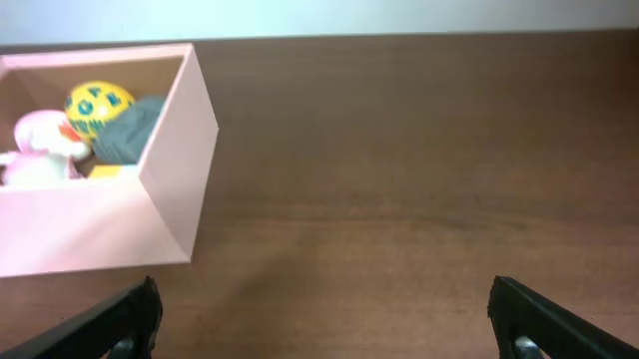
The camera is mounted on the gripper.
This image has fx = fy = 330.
point 233,52 distance to camera ... 0.548 metres.
point 338,70 camera range ... 0.492 metres.
point 168,89 vs point 125,308 nearer ... Point 125,308.
depth of point 42,214 ... 0.216 metres.
point 572,211 distance from viewpoint ... 0.294 metres.
sensor-to-point 291,74 distance ... 0.486 metres.
